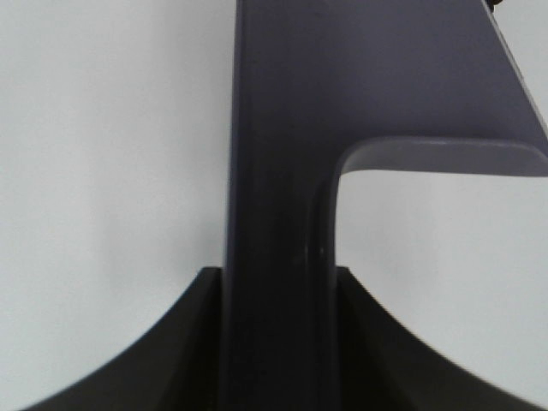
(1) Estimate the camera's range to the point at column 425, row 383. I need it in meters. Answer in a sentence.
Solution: It's about 0.067 m away.
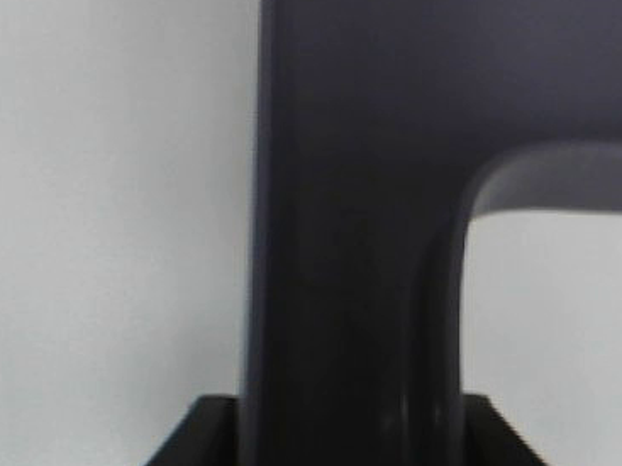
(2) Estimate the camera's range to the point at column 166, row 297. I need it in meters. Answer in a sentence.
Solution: It's about 0.222 m away.
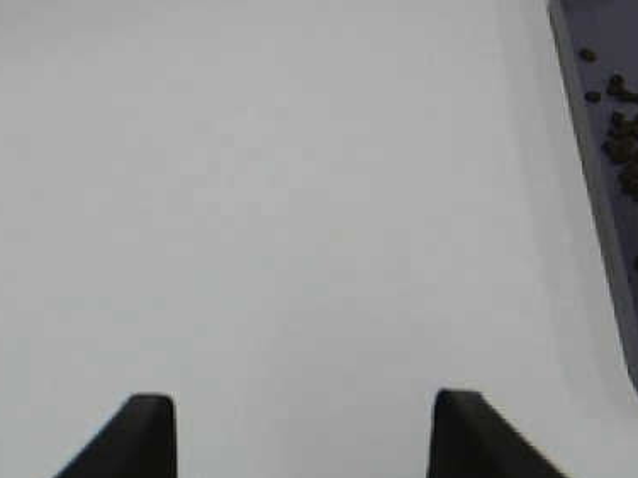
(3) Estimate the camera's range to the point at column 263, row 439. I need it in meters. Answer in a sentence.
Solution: It's about 0.396 m away.
